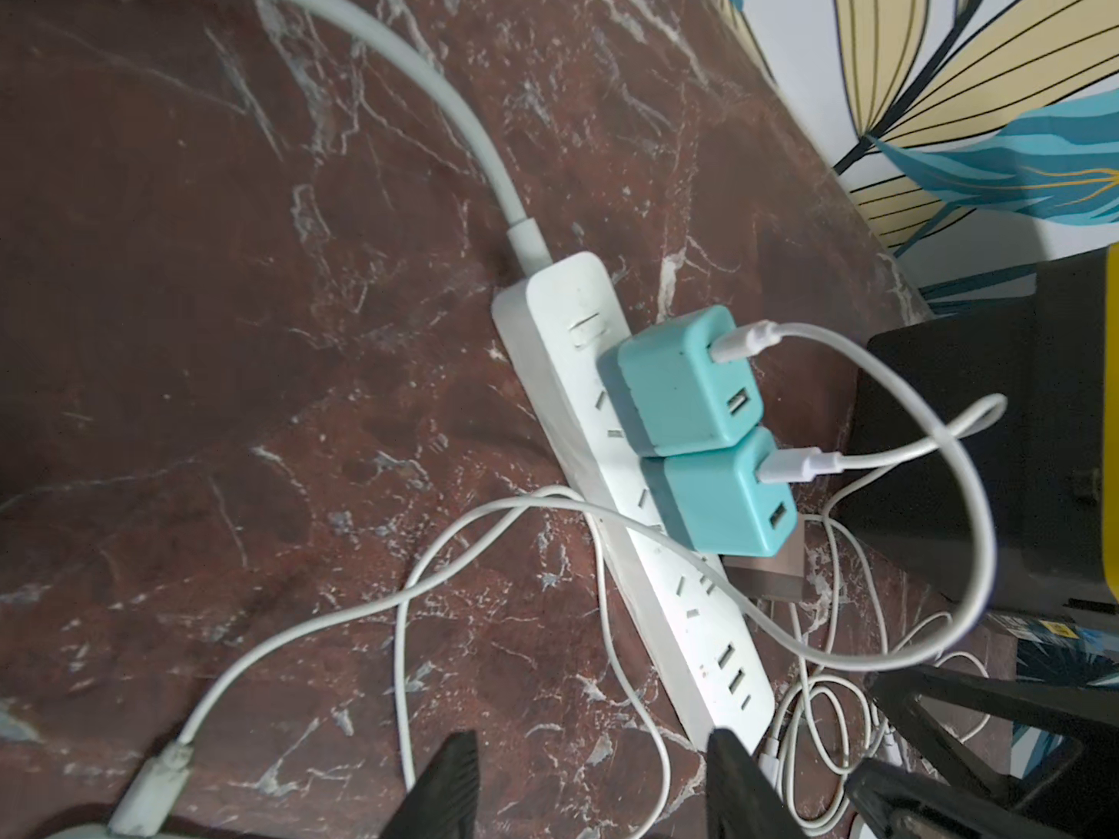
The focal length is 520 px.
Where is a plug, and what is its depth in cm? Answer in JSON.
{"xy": [731, 512], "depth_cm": 18.1}
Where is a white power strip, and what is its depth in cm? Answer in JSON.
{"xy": [562, 320], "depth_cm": 18.4}
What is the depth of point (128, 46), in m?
0.133
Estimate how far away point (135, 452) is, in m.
0.132
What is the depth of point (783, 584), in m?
0.260
